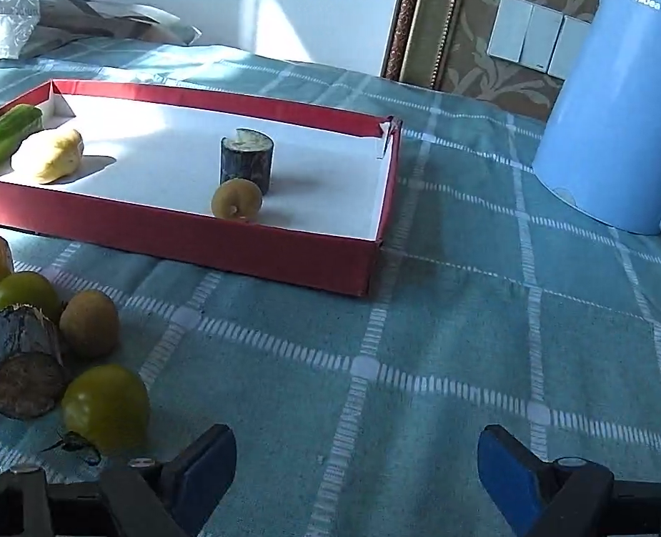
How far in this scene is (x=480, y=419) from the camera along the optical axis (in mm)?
230

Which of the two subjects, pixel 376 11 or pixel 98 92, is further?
pixel 376 11

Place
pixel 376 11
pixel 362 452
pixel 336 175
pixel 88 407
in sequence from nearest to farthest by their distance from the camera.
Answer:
1. pixel 88 407
2. pixel 362 452
3. pixel 336 175
4. pixel 376 11

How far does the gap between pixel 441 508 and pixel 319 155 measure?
11.45 inches

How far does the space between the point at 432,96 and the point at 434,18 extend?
127 millimetres

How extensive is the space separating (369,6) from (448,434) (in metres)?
0.688

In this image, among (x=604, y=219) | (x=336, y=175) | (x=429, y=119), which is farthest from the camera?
(x=429, y=119)

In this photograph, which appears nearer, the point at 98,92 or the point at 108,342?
the point at 108,342

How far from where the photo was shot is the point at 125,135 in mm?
407

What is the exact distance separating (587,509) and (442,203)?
0.339m

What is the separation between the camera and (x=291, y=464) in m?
0.200

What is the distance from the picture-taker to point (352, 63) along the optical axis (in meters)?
0.790

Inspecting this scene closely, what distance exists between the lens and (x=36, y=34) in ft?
1.831

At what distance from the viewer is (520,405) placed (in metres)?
0.241

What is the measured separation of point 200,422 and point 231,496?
3.7 cm

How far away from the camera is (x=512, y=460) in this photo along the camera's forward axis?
0.105m

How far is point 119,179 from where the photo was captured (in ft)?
1.143

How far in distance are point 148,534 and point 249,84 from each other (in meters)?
0.547

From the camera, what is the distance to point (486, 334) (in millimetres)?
280

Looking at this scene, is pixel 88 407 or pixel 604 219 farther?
pixel 604 219

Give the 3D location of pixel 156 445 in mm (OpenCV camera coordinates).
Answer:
(-70, 69, 197)

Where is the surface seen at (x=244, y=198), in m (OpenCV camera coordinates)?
(-0.051, -0.041, 0.310)

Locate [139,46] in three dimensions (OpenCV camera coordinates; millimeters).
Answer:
(-254, -296, 638)
